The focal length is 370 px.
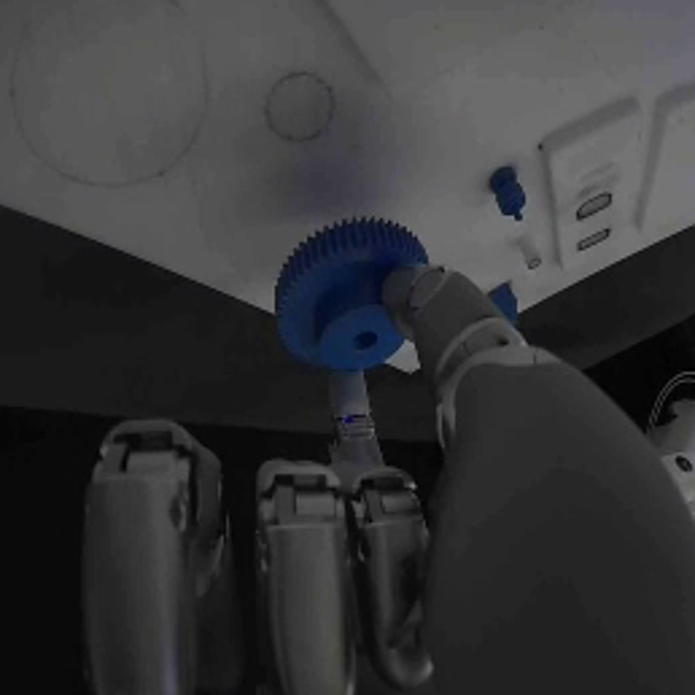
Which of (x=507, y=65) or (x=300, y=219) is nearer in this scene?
(x=507, y=65)

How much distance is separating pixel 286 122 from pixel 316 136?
0.012 metres

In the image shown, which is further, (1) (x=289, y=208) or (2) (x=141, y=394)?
(2) (x=141, y=394)

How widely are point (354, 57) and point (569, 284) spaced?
252 mm

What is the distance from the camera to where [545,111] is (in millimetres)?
131

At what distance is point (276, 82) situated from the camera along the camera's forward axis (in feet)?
0.360

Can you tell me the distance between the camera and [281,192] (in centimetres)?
14.7

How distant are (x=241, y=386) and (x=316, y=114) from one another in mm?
194

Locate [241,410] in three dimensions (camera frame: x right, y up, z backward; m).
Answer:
(-0.095, -0.042, -0.316)

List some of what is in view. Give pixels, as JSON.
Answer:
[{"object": "gear", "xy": [354, 297]}]

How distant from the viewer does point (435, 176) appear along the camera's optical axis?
0.514 ft

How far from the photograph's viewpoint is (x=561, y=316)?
33.2 cm

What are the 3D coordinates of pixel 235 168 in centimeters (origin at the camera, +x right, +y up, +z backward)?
(-4.4, 5.4, -13.2)

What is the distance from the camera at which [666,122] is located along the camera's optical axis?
0.122m

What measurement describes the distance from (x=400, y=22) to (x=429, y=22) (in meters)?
0.010

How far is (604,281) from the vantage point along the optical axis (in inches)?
11.04

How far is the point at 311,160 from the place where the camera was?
0.138 meters
